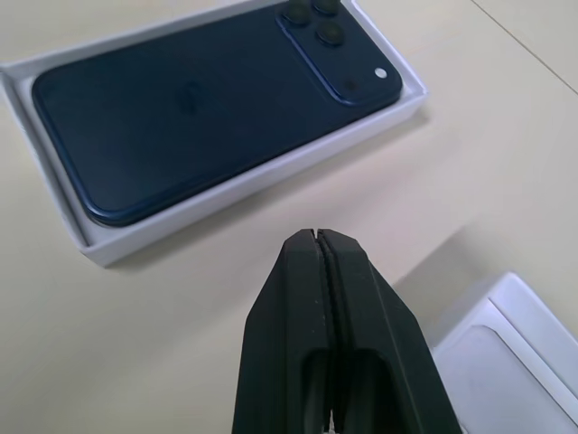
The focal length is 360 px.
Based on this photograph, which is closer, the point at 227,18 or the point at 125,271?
the point at 125,271

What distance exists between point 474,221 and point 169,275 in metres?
0.137

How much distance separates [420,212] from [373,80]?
6.8 cm

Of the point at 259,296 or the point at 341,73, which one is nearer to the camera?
the point at 259,296

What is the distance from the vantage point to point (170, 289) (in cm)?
13.4

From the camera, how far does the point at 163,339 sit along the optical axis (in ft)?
0.419

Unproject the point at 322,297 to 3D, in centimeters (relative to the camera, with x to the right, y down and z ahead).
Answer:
(0.7, 1.5, 6.6)

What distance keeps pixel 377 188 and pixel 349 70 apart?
59mm

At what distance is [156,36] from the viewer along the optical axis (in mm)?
170

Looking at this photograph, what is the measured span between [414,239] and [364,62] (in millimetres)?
90

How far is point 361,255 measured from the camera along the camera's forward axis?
7.7 centimetres

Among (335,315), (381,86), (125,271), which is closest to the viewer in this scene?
(335,315)

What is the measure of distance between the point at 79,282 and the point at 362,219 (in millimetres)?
116

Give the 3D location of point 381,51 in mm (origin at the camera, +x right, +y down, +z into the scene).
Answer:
(50, -85, 182)

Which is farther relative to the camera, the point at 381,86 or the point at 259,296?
the point at 381,86

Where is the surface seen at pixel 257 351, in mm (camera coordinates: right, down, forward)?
(-5, 23, 61)

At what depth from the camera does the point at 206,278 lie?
13.7 centimetres

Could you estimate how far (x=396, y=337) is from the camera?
0.200 ft

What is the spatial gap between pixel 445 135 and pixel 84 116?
16.7cm

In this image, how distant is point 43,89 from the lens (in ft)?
0.467

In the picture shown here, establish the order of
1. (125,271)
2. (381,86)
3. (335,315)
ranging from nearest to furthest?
1. (335,315)
2. (125,271)
3. (381,86)

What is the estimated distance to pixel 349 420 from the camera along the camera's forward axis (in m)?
0.063

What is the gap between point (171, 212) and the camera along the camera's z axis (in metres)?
0.132
